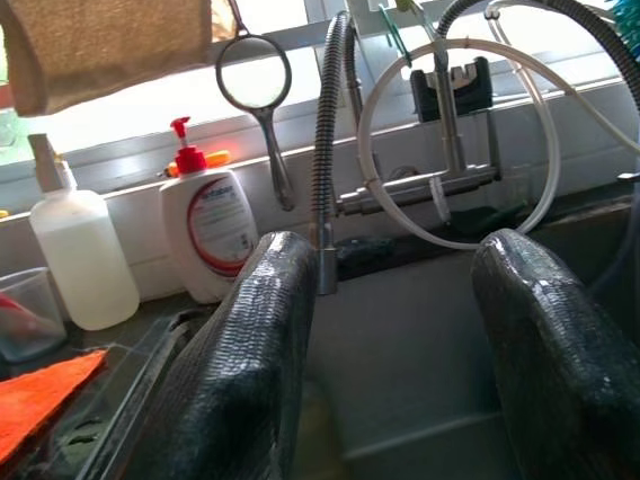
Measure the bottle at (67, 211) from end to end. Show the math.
Actual size ≈ 19.5 cm
Edges: (35, 135), (114, 323)
Size in pixels = √((114 - 35)² + (323 - 135)²) = 204 px
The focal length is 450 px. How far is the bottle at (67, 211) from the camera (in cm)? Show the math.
Depth = focal length × actual size / size in pixels = 450 × 19.5 / 204 = 43.0 cm
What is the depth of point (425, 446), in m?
0.516
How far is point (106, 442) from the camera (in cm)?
28.0
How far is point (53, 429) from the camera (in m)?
0.302
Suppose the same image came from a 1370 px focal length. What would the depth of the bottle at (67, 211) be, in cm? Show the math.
Depth = focal length × actual size / size in pixels = 1370 × 19.5 / 204 = 131.0 cm
